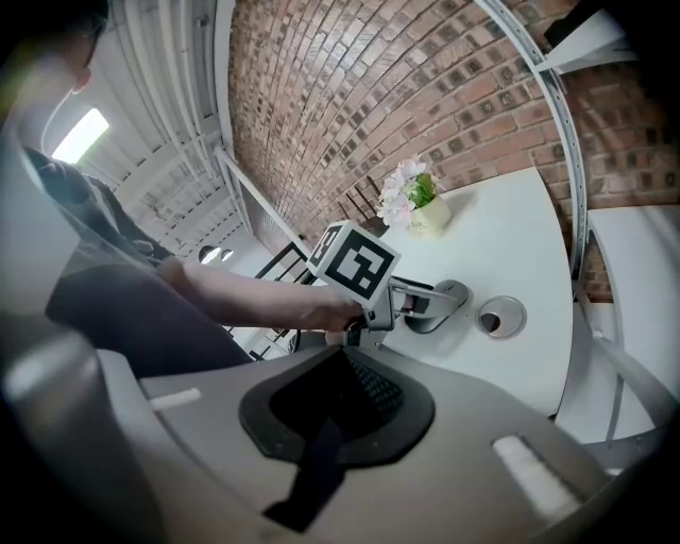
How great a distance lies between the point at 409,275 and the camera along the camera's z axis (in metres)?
0.35

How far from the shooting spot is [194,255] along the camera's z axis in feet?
11.32

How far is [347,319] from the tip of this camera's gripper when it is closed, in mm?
85

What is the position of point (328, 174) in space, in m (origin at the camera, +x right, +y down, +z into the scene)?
(-0.097, -0.580, 0.933)

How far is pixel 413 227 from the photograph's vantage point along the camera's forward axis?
1.488ft

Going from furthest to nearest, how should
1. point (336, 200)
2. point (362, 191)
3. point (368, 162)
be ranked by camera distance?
point (336, 200) → point (362, 191) → point (368, 162)

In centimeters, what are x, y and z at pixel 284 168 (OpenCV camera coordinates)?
(-51.2, -83.9, 120.3)

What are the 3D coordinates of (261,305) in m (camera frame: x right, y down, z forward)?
(-0.105, 0.050, 0.189)

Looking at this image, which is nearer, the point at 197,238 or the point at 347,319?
the point at 347,319

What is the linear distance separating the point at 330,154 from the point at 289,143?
394mm

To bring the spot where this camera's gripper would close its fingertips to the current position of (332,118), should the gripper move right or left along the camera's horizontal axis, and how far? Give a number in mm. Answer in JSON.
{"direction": "left", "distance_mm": 52}

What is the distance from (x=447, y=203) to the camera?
47.1 cm

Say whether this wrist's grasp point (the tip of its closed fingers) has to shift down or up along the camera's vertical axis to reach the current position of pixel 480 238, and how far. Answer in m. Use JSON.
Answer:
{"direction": "up", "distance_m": 0.110}

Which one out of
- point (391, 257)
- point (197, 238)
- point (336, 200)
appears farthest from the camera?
point (197, 238)

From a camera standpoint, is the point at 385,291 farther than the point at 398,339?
No

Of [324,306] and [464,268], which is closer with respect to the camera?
[324,306]

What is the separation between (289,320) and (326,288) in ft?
0.20

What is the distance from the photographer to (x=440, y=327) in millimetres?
208

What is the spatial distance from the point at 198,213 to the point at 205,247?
927mm

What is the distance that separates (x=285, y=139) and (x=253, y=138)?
548 millimetres

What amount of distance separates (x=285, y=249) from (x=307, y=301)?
2.01m

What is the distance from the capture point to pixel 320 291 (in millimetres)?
185

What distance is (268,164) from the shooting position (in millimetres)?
1306

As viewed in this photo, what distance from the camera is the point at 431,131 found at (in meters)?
0.41

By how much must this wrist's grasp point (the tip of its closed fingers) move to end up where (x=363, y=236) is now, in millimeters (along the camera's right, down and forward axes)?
(26, -82, 47)

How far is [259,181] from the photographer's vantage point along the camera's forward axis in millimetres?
1734

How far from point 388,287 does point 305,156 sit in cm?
111.5
